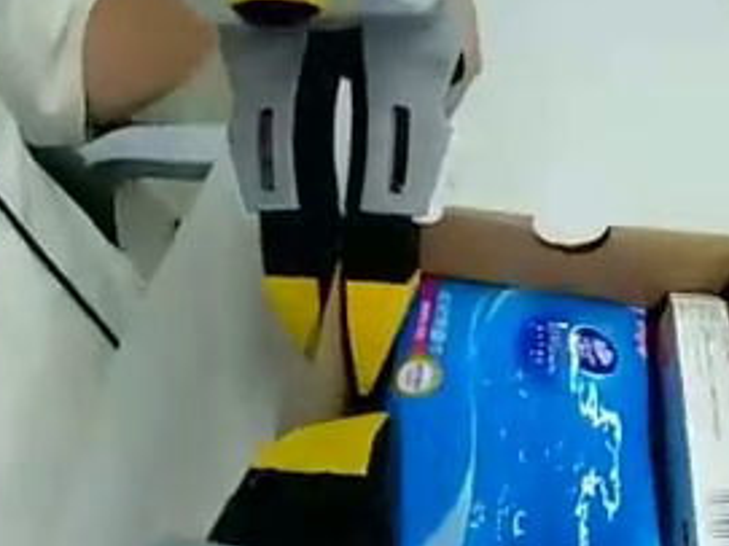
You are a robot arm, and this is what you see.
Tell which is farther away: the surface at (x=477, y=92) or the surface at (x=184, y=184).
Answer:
The surface at (x=184, y=184) is farther.
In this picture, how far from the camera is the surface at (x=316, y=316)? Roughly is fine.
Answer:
That's 19 centimetres.
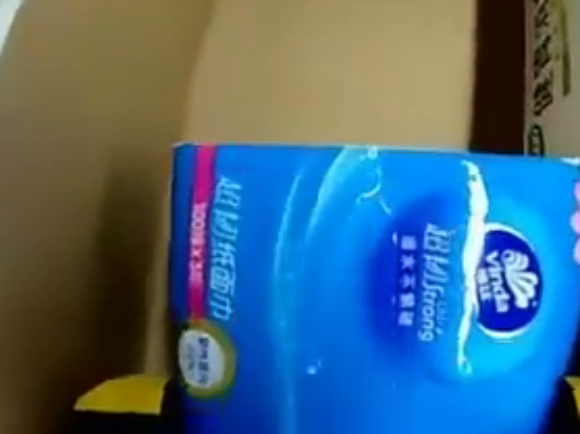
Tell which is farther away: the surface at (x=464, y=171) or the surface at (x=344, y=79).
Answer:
The surface at (x=344, y=79) is farther.
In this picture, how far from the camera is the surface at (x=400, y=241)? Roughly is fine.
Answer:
That's 8 centimetres.
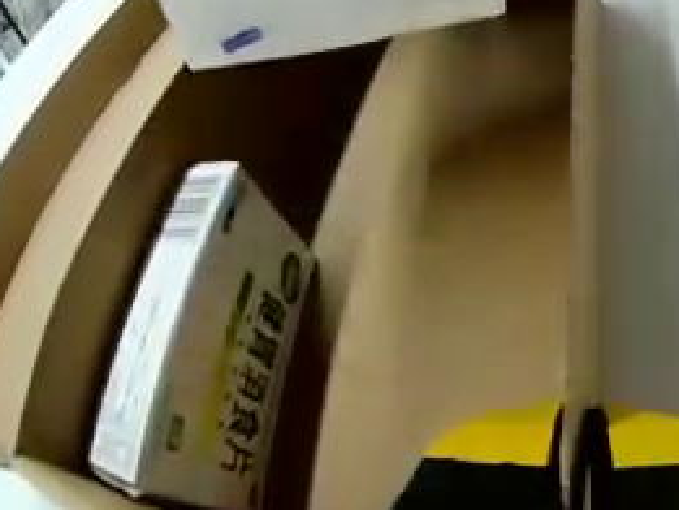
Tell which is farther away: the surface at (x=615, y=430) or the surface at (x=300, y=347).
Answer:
The surface at (x=300, y=347) is farther.
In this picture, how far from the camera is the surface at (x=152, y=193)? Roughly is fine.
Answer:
That's 20 centimetres.
